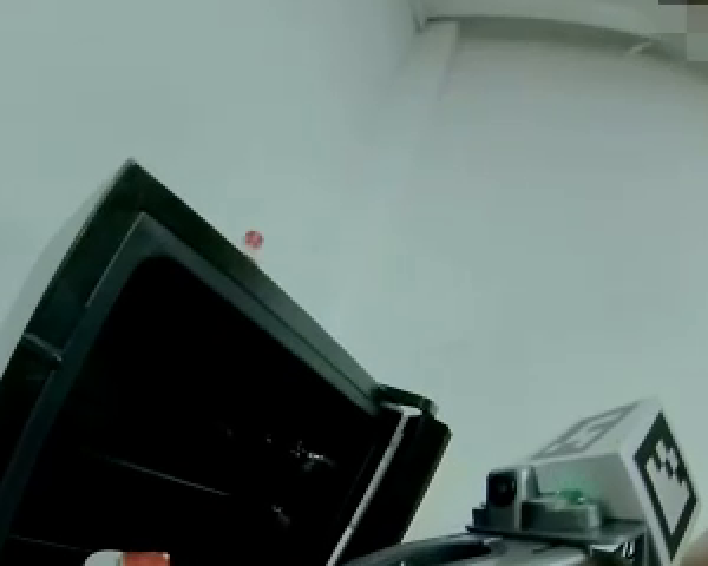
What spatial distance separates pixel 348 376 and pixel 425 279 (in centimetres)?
66.0

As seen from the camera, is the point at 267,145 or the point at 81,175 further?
the point at 267,145

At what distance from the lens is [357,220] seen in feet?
3.552

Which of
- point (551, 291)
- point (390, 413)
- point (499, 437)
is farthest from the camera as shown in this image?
point (551, 291)

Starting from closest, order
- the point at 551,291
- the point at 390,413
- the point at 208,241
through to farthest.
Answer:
the point at 208,241 → the point at 390,413 → the point at 551,291

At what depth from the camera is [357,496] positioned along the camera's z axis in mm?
345

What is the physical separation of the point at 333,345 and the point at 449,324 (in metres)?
0.615

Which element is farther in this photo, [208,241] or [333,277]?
[333,277]

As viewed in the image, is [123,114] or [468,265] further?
[468,265]

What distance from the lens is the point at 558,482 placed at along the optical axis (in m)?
0.177

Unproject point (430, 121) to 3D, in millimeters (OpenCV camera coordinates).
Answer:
(272, -548, 1287)

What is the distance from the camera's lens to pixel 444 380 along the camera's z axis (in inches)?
30.91

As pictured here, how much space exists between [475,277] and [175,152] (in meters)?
0.708

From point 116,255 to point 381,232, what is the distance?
920mm

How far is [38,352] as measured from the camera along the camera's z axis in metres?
0.118

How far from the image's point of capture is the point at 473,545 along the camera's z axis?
0.161 m

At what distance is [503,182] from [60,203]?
3.517 feet

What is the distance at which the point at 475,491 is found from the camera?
2.115 ft

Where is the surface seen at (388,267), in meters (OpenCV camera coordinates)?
(0.087, -0.040, 0.977)

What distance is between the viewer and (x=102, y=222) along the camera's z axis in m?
0.148

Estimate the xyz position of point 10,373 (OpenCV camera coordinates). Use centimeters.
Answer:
(-14.9, 3.0, 10.7)

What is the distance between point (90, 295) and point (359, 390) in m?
0.247

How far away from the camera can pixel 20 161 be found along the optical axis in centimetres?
34.5
